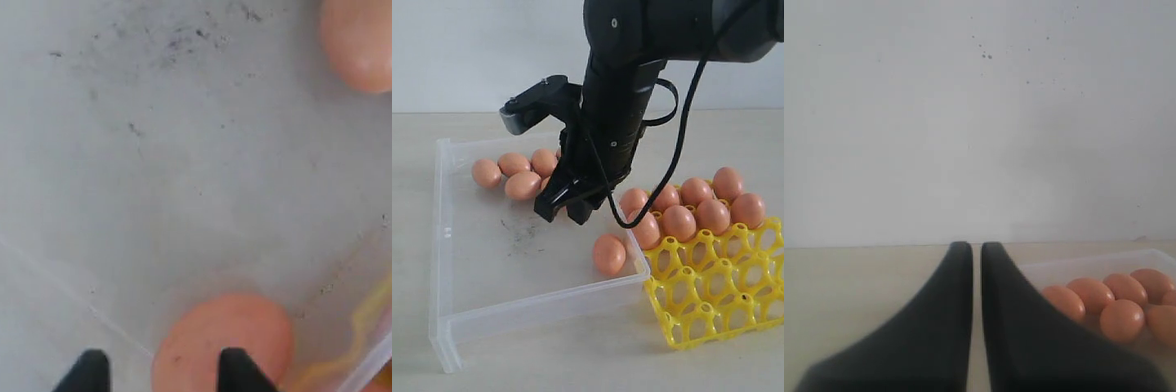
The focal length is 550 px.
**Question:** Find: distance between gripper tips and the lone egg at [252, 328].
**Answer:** About 88 millimetres.

